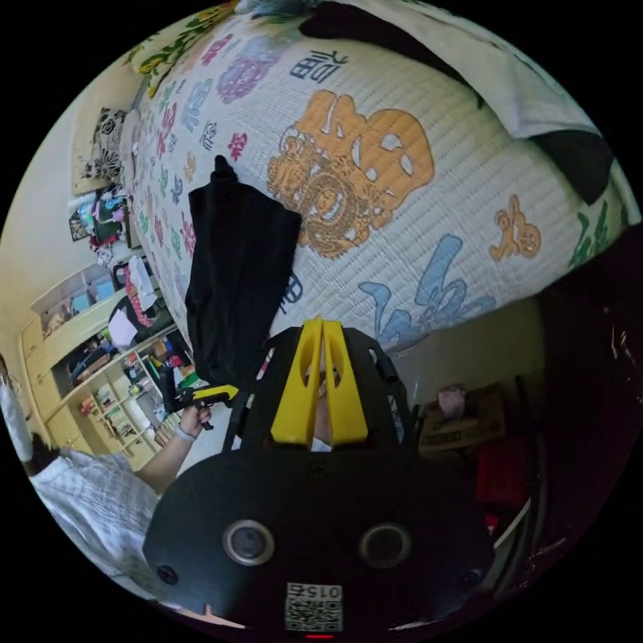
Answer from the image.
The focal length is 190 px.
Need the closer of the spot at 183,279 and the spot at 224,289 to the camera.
spot at 224,289
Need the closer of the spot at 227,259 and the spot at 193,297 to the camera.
spot at 227,259
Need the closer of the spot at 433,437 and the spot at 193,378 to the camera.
spot at 433,437
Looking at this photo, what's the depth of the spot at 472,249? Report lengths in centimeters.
11.6
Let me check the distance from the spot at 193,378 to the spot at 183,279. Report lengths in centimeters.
200.2
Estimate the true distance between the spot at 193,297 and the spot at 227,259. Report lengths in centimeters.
24.8
